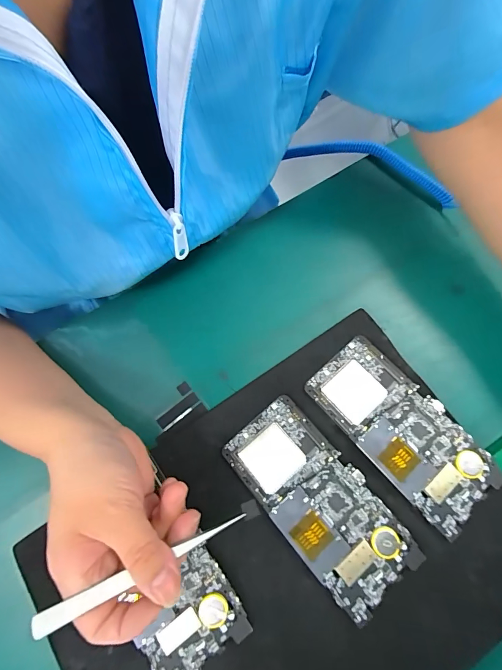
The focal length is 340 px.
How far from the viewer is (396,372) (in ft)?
0.977

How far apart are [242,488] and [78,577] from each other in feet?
0.401

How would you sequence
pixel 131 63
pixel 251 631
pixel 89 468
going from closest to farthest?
1. pixel 131 63
2. pixel 89 468
3. pixel 251 631

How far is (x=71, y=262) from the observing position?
0.228m

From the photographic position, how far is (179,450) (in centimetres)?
29.1

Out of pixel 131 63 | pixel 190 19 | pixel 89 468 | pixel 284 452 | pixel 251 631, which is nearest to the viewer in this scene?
pixel 190 19

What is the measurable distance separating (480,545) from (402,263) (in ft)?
0.843

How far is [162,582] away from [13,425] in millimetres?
137

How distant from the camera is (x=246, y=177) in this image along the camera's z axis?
246 millimetres

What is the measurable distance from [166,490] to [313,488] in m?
0.116

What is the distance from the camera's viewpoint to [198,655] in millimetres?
239

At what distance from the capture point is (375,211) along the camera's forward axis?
365 millimetres

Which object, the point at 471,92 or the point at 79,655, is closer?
the point at 471,92

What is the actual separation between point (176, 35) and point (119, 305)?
0.228m

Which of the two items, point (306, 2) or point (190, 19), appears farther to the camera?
point (306, 2)

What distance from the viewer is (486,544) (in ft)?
0.855

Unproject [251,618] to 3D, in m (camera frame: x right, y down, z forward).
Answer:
(0.000, 0.203, 0.247)

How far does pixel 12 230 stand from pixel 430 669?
0.390m

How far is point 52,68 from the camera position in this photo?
13.4cm

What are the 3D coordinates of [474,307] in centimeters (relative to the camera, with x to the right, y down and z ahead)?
(22.1, -2.8, 34.0)

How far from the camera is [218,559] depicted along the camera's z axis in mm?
258

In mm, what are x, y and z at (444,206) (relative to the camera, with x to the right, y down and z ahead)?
(197, -130, 348)
